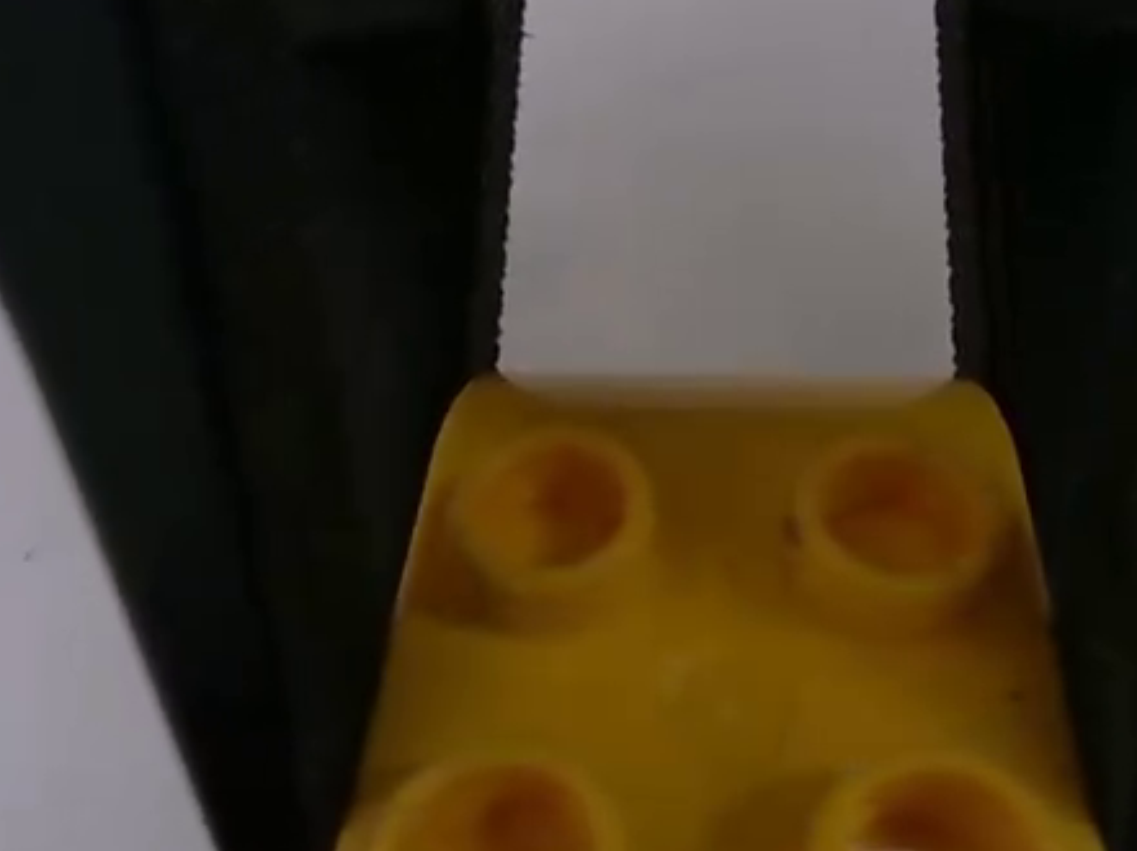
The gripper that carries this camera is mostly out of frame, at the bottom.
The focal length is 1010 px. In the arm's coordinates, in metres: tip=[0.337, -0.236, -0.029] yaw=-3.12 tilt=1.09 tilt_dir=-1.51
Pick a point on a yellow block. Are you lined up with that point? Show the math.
Yellow block: pixel (707, 710)
Going straight down, the gripper lands at: (723, 849)
Error right in the picture ≈ 0.003 m
Error up in the picture ≈ -0.004 m
Picture right, in the arm's axes = (cos(yaw), sin(yaw)) = (cos(-3.12), sin(-3.12)) = (-1.000, -0.022)
Picture up, in the arm's axes = (-sin(yaw), cos(yaw)) = (0.022, -1.000)
Move = error right × picture right + error up × picture up = 0.003 × (-1.000, -0.022) + (-0.004) × (0.022, -1.000) = (-0.003, 0.004) m
Goal = tip + move = (0.337, -0.236) + (-0.003, 0.004) = (0.334, -0.232) m
Length of the move = √((-0.003)² + 0.004²) = 0.005 m
Lined up (within 0.02 m)? 0.005 < 0.02, so yes
